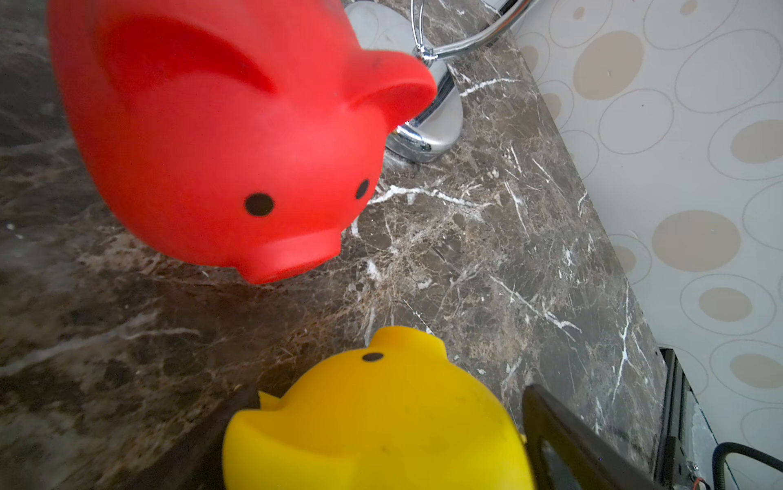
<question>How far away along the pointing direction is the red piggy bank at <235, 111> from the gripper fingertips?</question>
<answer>0.7cm</answer>
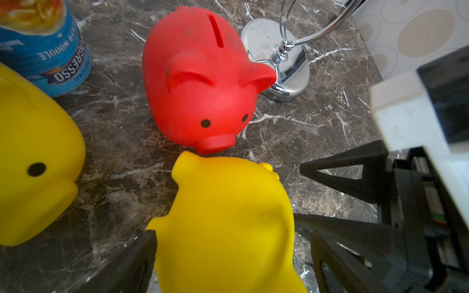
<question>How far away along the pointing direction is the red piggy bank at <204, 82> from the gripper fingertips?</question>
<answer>5.8cm</answer>
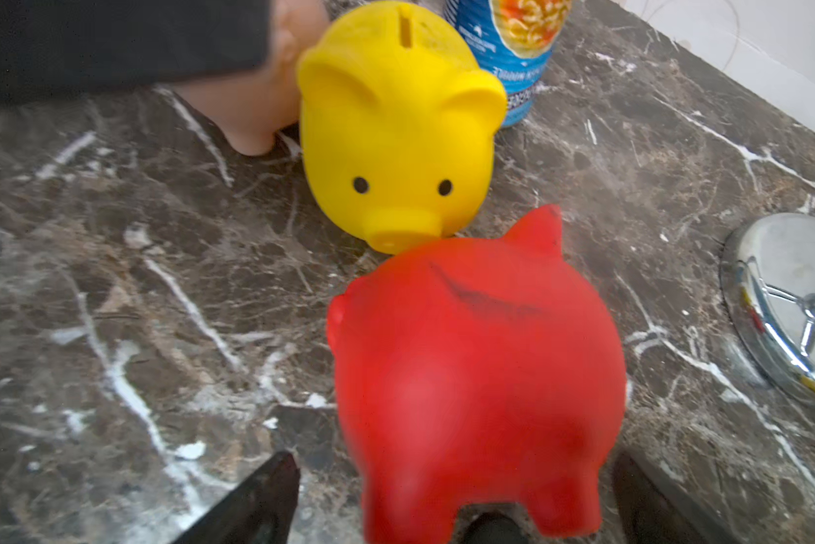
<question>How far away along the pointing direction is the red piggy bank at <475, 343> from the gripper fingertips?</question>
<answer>1.7cm</answer>
